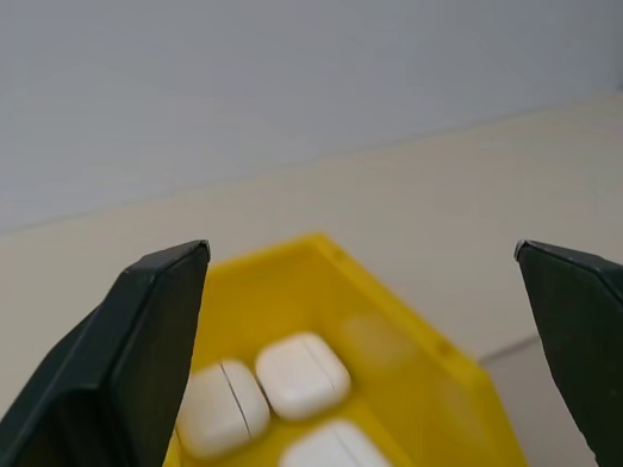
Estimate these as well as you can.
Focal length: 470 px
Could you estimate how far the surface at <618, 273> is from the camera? ~7.5 centimetres
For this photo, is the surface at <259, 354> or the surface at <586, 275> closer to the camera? the surface at <586, 275>
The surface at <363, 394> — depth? ~24.1 centimetres
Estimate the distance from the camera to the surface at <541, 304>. ~9.1 centimetres
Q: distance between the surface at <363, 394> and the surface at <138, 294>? ~19.4 centimetres
